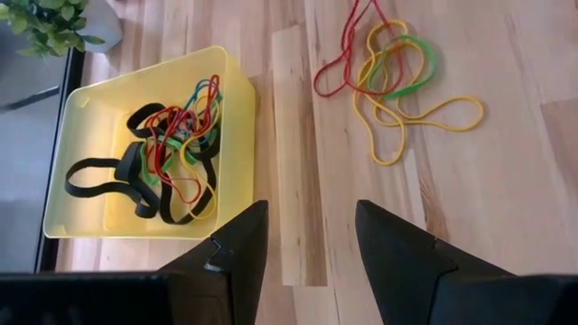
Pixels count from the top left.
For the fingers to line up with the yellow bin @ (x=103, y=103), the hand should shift 26.9cm to the left.
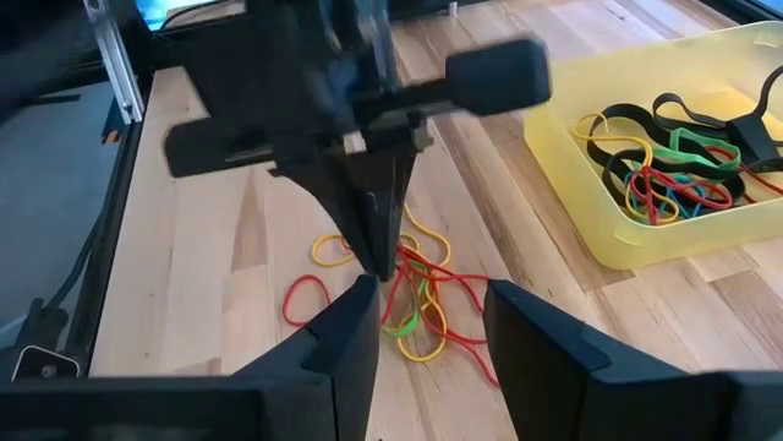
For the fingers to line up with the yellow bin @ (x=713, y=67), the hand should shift 30.0cm to the right.
